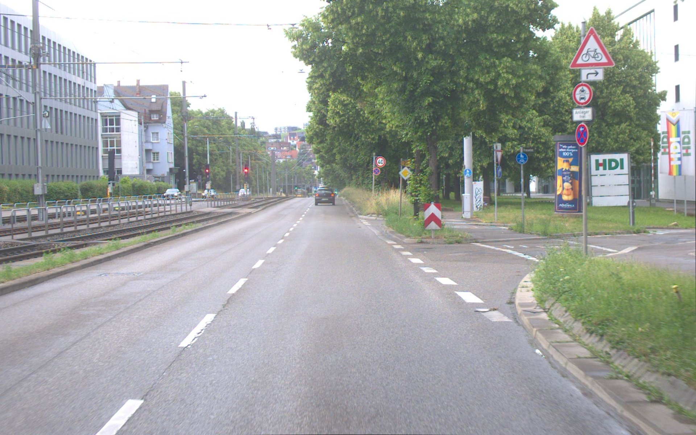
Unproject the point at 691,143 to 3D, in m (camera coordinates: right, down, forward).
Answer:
(21.86, -4.37, 78.40)

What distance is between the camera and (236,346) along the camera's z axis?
40.2 feet

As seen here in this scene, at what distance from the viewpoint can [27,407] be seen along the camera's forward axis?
8.98 m

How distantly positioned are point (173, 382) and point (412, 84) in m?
28.5

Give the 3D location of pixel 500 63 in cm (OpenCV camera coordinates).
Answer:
(462, -444, 3718)

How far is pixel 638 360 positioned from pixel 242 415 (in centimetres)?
333

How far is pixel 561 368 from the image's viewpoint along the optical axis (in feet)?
36.5

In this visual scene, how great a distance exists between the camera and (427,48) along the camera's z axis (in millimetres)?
37124

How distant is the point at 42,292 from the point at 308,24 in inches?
843

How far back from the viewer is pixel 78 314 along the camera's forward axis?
1514 cm

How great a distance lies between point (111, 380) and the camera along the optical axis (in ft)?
33.4

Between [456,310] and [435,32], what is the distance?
22.8 meters

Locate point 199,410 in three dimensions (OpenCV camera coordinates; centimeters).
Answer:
(-103, 138, 873)

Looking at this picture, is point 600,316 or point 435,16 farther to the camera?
point 435,16

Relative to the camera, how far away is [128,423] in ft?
27.4

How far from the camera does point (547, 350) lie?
1218 centimetres

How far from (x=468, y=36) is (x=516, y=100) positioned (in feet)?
10.4

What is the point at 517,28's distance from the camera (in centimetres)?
3731

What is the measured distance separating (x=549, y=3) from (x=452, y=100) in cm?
405

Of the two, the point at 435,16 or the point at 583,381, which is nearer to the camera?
the point at 583,381

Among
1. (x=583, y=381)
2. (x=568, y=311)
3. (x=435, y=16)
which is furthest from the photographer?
(x=435, y=16)

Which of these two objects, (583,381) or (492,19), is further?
(492,19)

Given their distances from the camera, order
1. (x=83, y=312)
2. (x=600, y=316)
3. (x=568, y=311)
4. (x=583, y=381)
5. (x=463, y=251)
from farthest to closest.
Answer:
(x=463, y=251) → (x=83, y=312) → (x=568, y=311) → (x=600, y=316) → (x=583, y=381)
